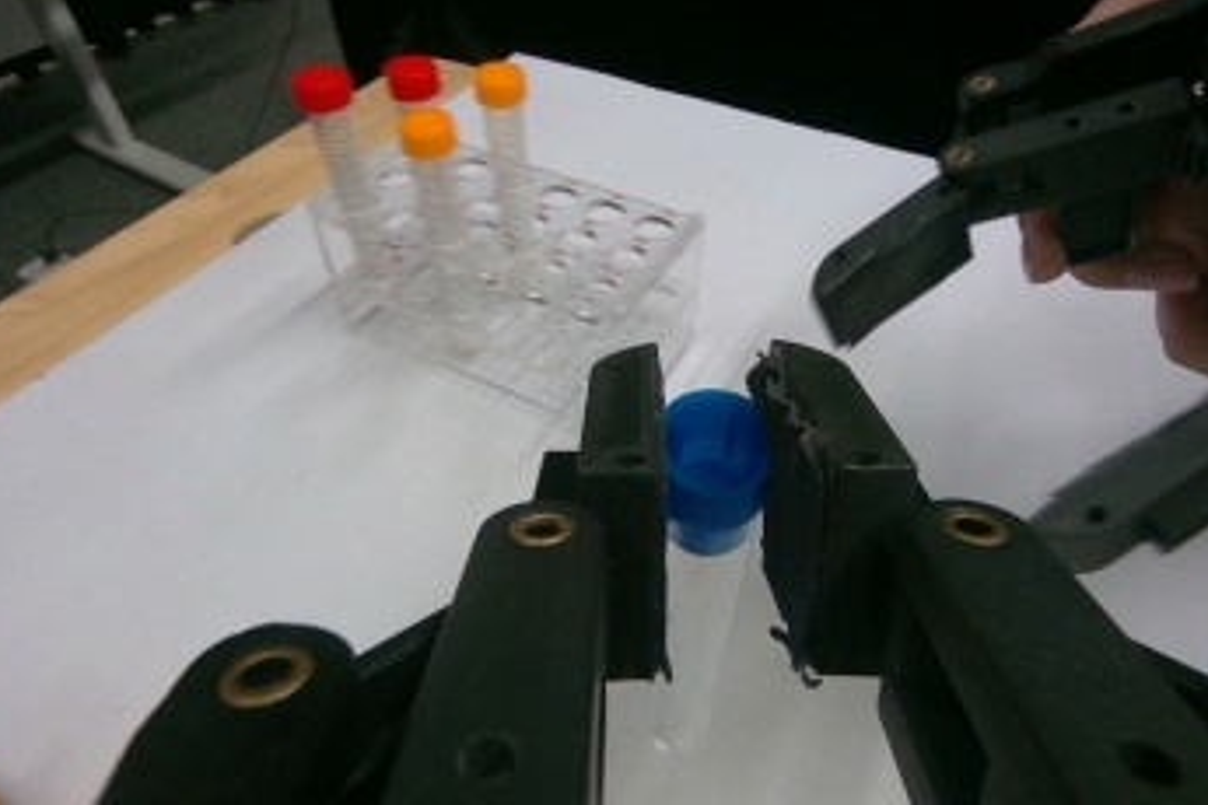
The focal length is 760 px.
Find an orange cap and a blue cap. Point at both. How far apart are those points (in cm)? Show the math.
Orange cap: pixel (498, 75), depth ≈ 30.8 cm
Blue cap: pixel (716, 428), depth ≈ 9.3 cm
Offset in the image plane ≈ 14.8 cm
Depth offset = 30.8 − 9.3 = 21.5 cm
Straight-line distance = √(offset in the image plane² + depth offset²) = √(14.8² + 21.5²) = 26.1 cm
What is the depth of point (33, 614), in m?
0.27
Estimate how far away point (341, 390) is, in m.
0.35
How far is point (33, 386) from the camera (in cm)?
34.7
